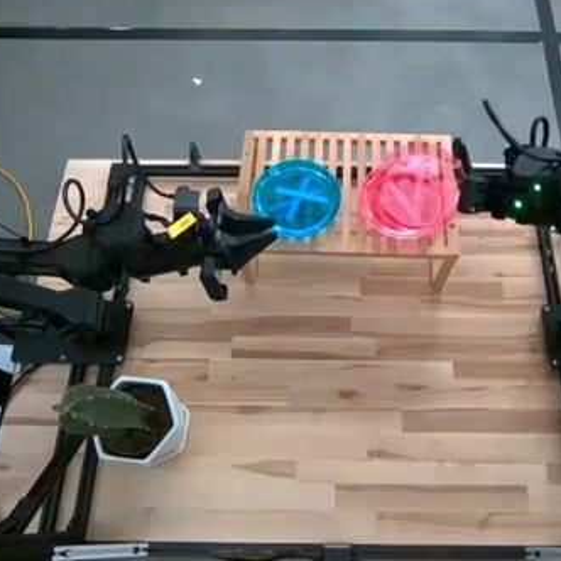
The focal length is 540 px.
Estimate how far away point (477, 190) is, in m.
0.783
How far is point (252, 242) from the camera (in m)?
0.716
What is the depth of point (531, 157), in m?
0.722
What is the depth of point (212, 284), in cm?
66.7
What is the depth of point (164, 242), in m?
0.721
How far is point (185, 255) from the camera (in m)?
0.719
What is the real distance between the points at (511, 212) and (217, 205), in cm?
43.7
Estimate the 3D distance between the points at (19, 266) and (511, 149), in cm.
70.2
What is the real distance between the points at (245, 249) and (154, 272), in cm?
13.1
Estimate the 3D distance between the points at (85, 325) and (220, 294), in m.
0.353
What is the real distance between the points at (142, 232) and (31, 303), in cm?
30.4
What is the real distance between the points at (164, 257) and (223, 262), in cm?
8.3
